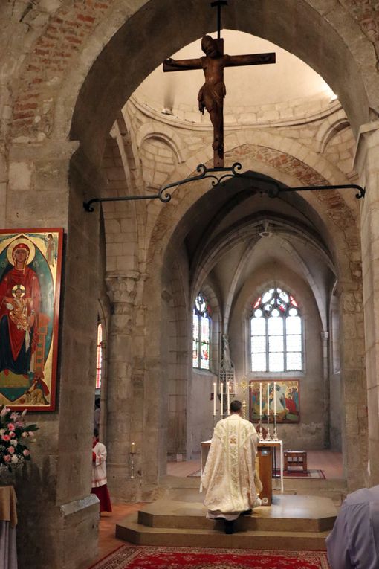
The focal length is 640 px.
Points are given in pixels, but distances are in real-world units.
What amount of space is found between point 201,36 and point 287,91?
7.02m

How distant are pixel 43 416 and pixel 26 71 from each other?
373 centimetres

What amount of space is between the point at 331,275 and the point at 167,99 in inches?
434

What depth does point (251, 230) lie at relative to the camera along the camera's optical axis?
19.2m

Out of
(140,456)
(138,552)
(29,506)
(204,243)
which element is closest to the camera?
(29,506)

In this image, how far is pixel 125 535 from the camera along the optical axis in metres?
8.33

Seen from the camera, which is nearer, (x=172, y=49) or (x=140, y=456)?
(x=172, y=49)

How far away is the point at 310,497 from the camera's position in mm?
10125

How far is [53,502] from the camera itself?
610 cm

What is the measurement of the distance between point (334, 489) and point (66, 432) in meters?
7.80

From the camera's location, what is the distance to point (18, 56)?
23.2ft

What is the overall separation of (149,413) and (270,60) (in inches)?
323

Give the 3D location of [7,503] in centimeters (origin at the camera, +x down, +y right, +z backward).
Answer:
(192, -159, -561)

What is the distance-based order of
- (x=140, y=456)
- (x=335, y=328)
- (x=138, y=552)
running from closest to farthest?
1. (x=138, y=552)
2. (x=140, y=456)
3. (x=335, y=328)

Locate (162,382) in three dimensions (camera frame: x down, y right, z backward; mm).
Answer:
(2069, -572, -13516)

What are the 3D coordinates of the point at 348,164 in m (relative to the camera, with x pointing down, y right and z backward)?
(-2.48, 3.29, -13.29)

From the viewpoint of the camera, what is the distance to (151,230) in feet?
44.6

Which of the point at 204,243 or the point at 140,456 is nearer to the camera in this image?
the point at 140,456

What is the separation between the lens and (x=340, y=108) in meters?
13.4

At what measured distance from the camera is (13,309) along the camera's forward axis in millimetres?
6426

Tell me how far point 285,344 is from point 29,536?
19689 millimetres

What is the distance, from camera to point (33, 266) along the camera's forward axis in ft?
21.3

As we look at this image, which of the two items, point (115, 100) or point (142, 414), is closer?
point (115, 100)
